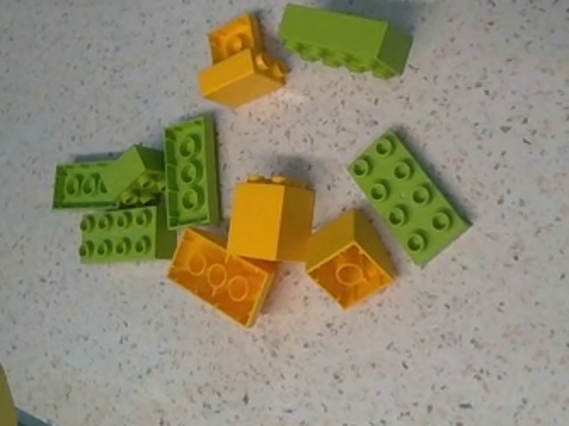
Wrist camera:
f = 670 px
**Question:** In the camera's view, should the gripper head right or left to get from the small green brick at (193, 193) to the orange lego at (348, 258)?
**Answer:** right

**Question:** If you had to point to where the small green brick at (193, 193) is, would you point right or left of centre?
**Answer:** left

